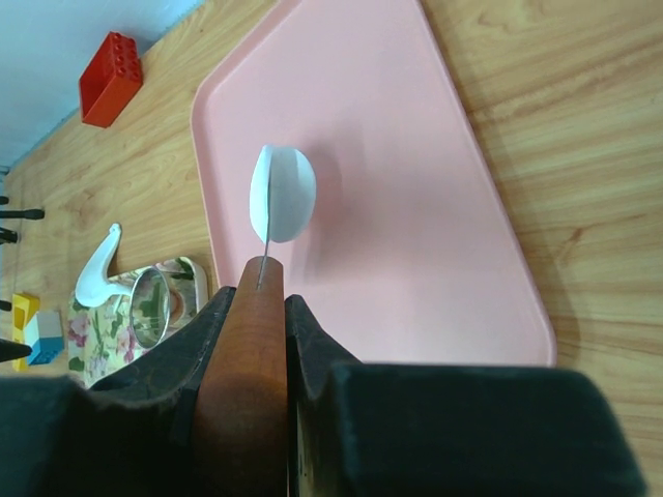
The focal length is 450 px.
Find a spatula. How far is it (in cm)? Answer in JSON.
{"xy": [243, 362], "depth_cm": 8.2}
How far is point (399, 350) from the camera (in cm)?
25.7
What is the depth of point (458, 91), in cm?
24.4
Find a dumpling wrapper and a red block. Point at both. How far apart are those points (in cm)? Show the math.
Dumpling wrapper: pixel (288, 192), depth ≈ 27.1 cm
Red block: pixel (110, 91), depth ≈ 50.7 cm
Gap across the image ≈ 24.6 cm
Depth gap = 50.7 - 27.1 = 23.6 cm
Total distance = sqrt(gap across the image^2 + depth gap^2) = sqrt(24.6^2 + 23.6^2) = 34.1 cm
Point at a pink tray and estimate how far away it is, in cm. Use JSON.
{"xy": [425, 207], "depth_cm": 25.1}
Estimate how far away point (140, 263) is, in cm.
48.6
